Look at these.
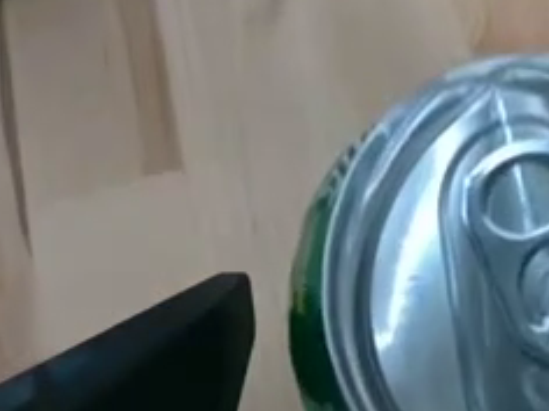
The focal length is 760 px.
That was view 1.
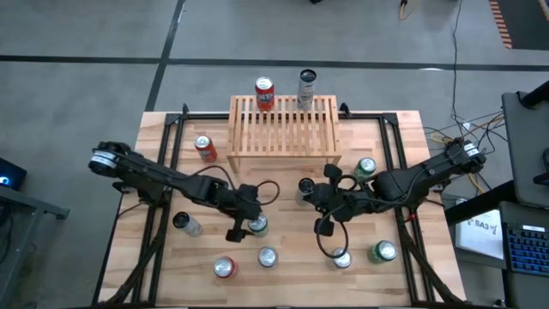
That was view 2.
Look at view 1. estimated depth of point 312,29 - 226 millimeters
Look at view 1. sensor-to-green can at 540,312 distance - 77 millimeters
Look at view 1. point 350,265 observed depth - 82 millimeters
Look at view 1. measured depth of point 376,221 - 82 millimeters
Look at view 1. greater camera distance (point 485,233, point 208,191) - Point 208,191
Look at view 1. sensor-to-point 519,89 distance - 82 millimeters
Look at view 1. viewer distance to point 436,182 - 82 millimeters
